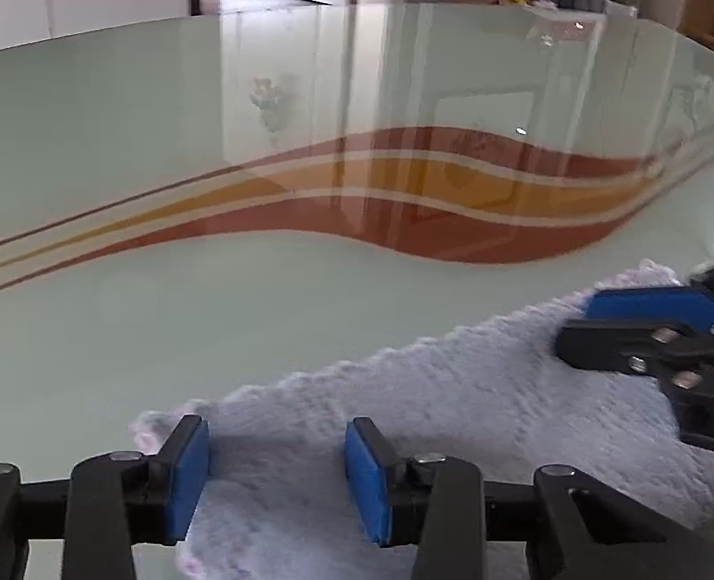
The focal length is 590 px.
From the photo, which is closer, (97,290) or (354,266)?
(97,290)

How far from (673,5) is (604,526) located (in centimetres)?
374.3

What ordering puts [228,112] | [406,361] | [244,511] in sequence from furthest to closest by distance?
[228,112]
[406,361]
[244,511]

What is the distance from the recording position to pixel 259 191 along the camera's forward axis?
0.276 m

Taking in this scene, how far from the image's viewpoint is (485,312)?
0.750ft

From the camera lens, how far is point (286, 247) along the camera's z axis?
24.5cm

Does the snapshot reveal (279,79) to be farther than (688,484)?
Yes

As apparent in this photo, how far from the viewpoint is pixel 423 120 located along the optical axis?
35.9 centimetres

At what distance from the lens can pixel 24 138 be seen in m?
0.300

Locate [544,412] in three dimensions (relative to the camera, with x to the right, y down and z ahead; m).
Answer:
(0.062, 0.039, 0.183)

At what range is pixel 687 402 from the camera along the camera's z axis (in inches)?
5.46

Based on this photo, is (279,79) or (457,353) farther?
(279,79)

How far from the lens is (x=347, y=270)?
0.238 meters

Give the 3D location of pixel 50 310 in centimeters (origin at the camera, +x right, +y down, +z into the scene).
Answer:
(-11.5, 0.7, 20.1)

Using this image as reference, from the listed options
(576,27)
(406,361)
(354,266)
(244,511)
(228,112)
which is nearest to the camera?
(244,511)

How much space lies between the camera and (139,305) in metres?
0.209

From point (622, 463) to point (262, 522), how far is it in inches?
4.48

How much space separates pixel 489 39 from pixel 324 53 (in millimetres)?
192

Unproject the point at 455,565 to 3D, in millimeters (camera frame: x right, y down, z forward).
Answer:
(14, 36, 71)

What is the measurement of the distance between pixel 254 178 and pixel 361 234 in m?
0.065

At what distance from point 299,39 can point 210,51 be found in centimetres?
8.1

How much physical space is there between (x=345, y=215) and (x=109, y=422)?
14.3 centimetres

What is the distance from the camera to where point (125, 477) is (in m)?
0.093
